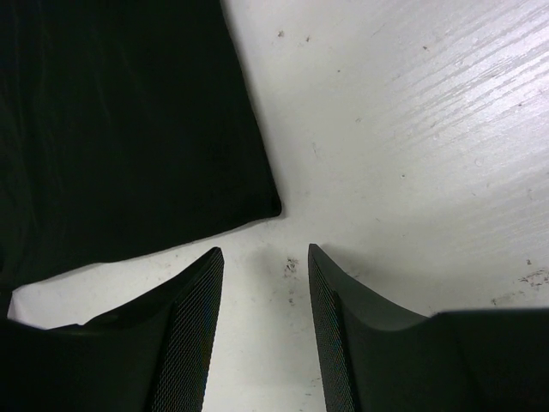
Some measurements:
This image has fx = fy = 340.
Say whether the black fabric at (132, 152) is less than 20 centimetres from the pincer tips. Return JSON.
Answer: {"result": true}
